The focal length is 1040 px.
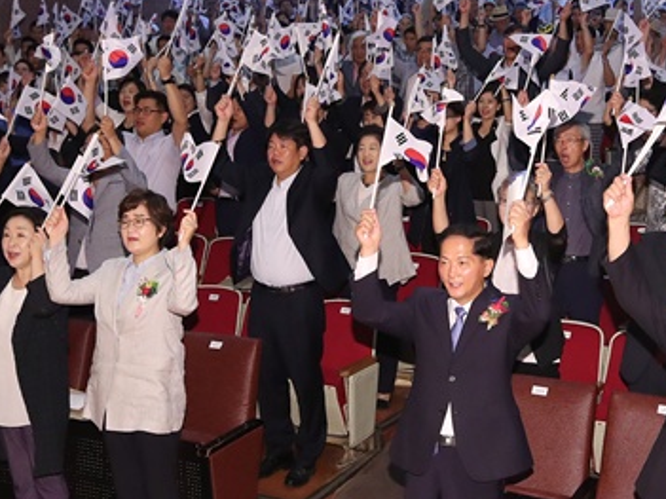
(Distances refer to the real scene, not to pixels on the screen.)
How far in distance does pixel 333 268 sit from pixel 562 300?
3.99 ft

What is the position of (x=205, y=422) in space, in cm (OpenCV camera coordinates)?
(-57, 78, 474)

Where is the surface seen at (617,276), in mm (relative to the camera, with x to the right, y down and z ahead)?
(913, 86, 3285)

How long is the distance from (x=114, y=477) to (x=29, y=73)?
5851mm

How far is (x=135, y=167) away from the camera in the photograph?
558 cm

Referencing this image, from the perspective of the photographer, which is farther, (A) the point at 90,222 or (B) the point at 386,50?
(B) the point at 386,50

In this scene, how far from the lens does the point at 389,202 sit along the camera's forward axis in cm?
559

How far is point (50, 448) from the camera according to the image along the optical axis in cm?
425

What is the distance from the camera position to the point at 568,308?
5.22m

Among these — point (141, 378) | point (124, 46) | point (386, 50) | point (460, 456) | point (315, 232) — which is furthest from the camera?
point (386, 50)

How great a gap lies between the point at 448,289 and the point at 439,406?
0.39 m

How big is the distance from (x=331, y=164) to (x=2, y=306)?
5.50 feet

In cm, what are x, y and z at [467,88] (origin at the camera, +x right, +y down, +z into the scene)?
(129, -155, 983)

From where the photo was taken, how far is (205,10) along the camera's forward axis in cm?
1641

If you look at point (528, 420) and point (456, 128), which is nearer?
point (528, 420)

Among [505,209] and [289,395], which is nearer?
[505,209]

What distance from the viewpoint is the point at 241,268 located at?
526 centimetres

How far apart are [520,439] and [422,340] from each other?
1.52 ft

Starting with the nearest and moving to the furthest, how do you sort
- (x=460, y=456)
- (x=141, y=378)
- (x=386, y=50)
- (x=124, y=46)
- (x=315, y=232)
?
(x=460, y=456) → (x=141, y=378) → (x=315, y=232) → (x=124, y=46) → (x=386, y=50)

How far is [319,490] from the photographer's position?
4.98m

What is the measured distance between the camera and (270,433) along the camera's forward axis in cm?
515

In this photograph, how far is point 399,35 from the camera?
11.3m

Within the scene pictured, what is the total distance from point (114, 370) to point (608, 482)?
75.0 inches
